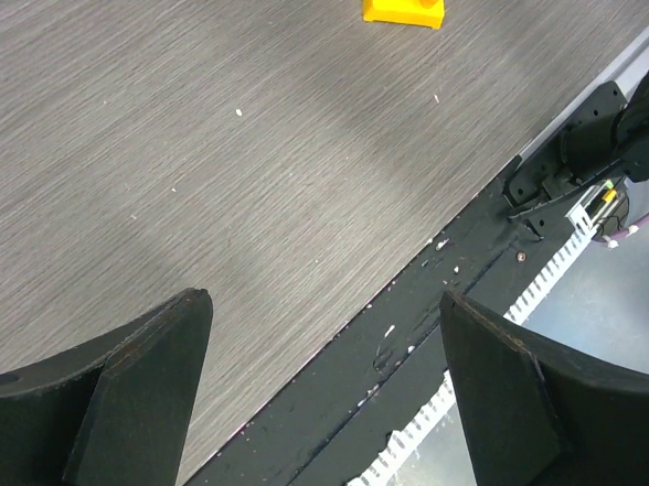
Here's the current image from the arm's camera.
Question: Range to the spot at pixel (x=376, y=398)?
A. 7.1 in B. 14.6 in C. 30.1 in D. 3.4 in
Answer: B

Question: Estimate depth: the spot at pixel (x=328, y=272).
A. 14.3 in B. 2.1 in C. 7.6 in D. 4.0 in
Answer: A

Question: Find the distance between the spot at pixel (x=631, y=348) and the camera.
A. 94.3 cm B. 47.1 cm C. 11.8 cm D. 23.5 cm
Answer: B

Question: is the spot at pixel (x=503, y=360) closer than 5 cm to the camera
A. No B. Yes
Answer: A

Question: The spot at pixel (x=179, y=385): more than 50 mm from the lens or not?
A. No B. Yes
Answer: B

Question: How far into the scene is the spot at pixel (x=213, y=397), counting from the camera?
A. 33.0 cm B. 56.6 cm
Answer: A

